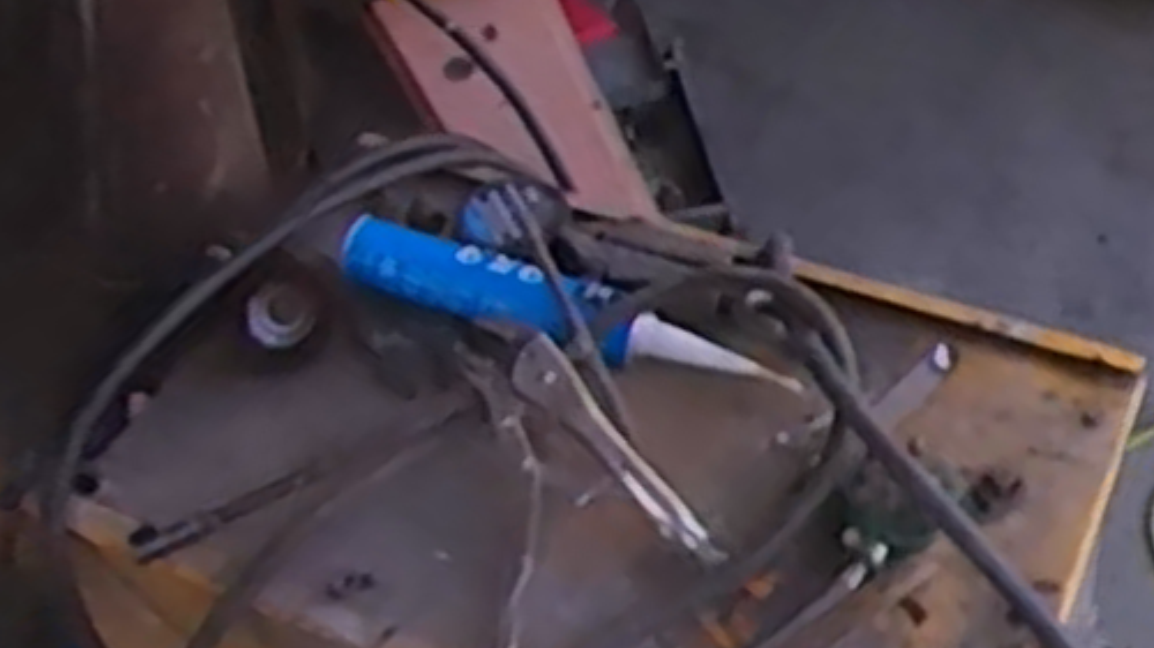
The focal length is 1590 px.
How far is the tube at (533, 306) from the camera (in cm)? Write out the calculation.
Edges: (341, 243), (800, 385)
Real size ≈ 31.2 cm
Size in pixels = √((800 - 341)² + (385 - 243)²) = 480 px
Depth = focal length × real size / size in pixels = 1590 × 31.2 / 480 = 103.3 cm
